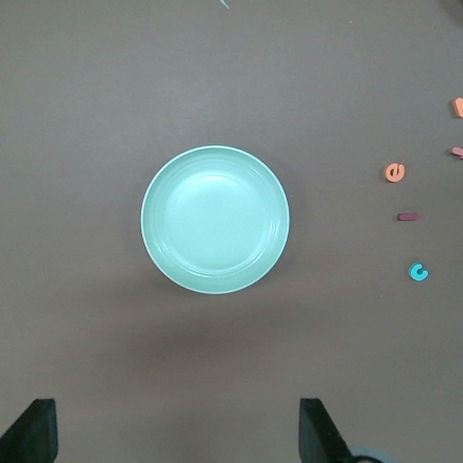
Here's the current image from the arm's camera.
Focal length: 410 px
In the wrist camera image, what side-to-side and up-down translation aligns the tool tip with the green plate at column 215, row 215 (centimetres)? Round it. Write numbers in words.
Two centimetres to the right, eight centimetres up
Give the along-axis distance from the fingertip plane to the green plate. I need it in centimetres. Round it. Write numbers in words.
Forty-one centimetres
